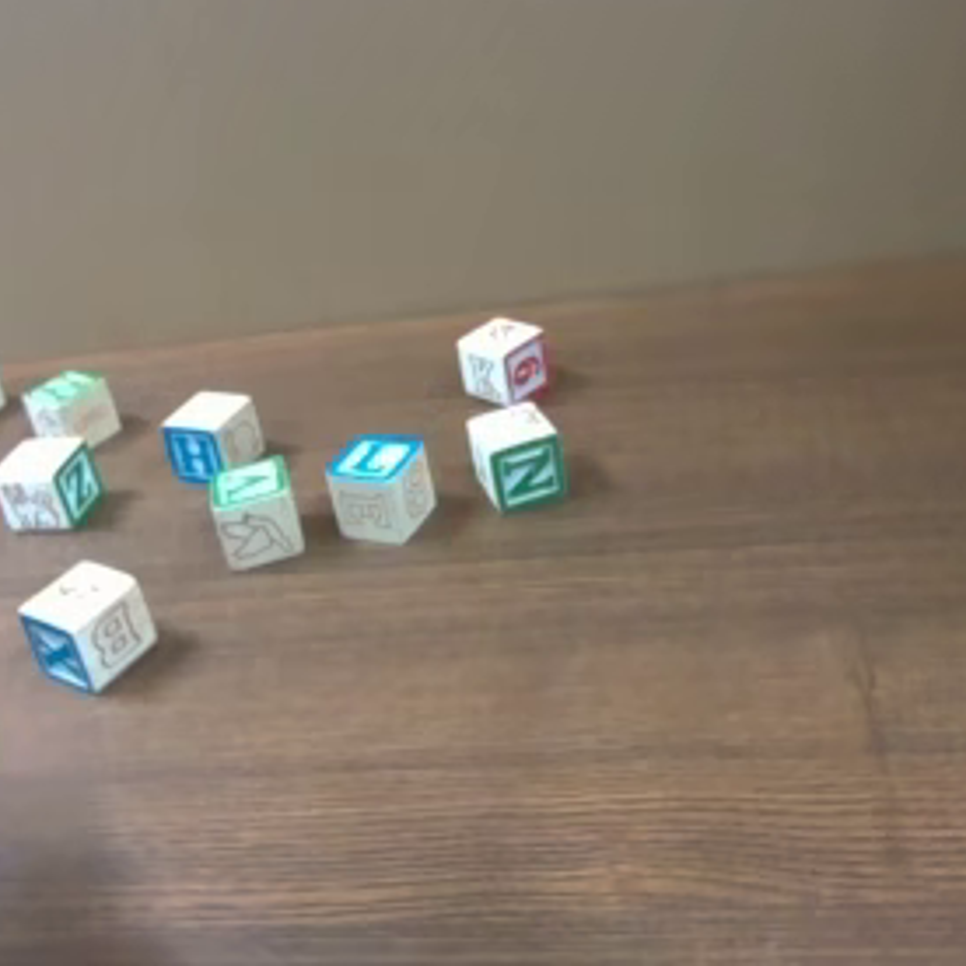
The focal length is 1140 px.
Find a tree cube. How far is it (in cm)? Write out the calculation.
Location: (89, 628)
Endpoints: (38, 664), (137, 592)
Span in pixels = √((137 − 38)² + (664 − 592)²) = 122 px
Actual span ≈ 4.3 cm
Distance from the camera = focal length × actual span / span in pixels = 1140 × 4.3 / 122 = 40.2 cm
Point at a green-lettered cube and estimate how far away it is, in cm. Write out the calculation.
Location: (516, 439)
Endpoints: (506, 411), (530, 507)
Span in pixels = √((530 − 506)² + (507 − 411)²) = 99 px
Actual span ≈ 3.9 cm
Distance from the camera = focal length × actual span / span in pixels = 1140 × 3.9 / 99 = 44.9 cm
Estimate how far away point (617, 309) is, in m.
0.612
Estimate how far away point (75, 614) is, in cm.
38.6
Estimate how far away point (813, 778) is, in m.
0.315
